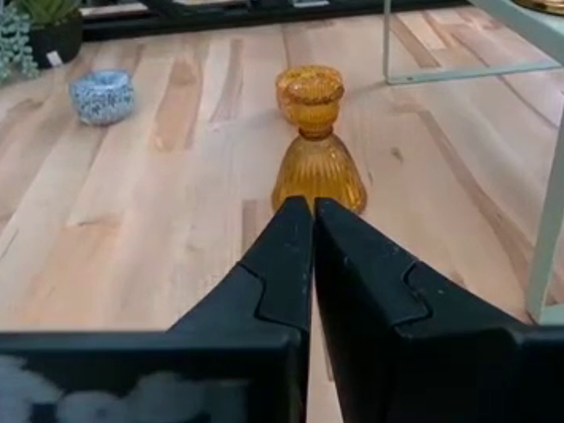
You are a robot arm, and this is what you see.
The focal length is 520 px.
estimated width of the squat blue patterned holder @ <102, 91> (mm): 61
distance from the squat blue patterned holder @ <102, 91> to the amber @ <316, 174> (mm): 256
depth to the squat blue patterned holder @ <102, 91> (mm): 511
